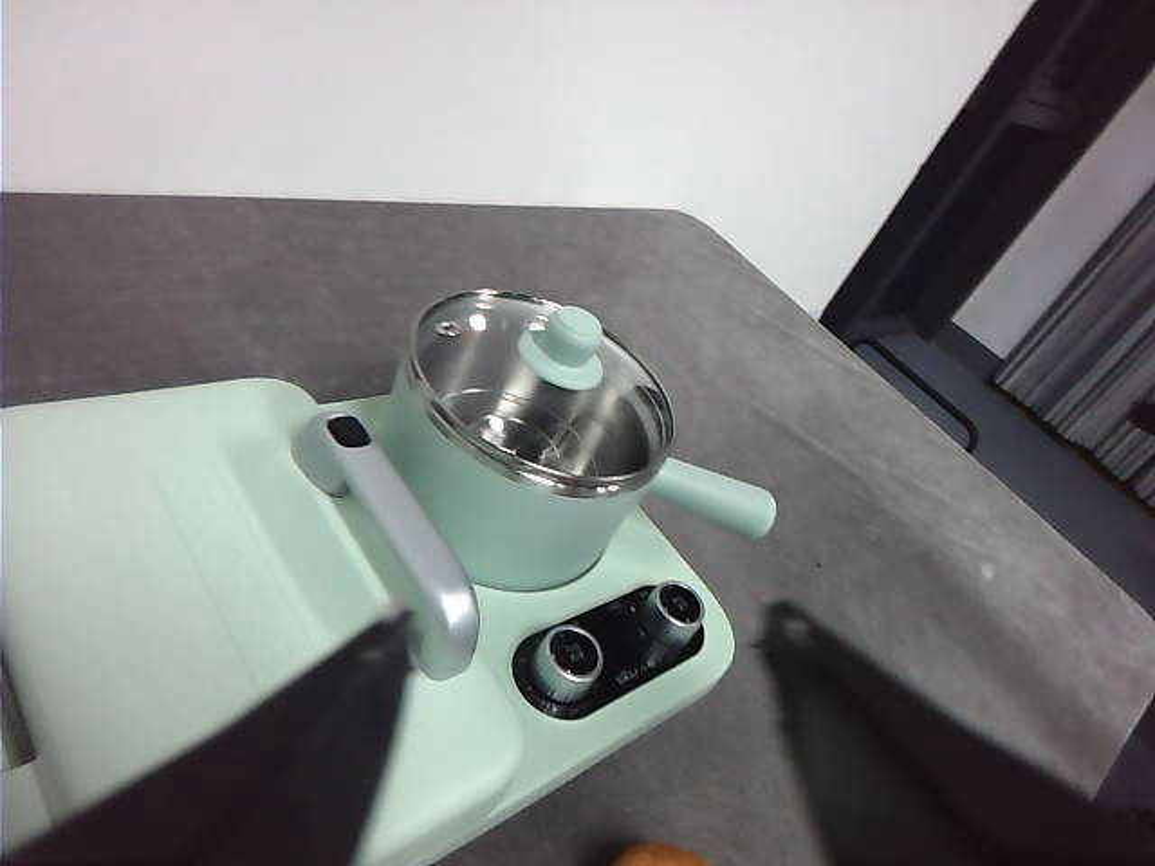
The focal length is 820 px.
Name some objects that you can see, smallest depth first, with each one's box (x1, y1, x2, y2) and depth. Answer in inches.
- mint green pot: [368, 357, 776, 592], 16.3 in
- glass pot lid: [406, 289, 673, 496], 17.0 in

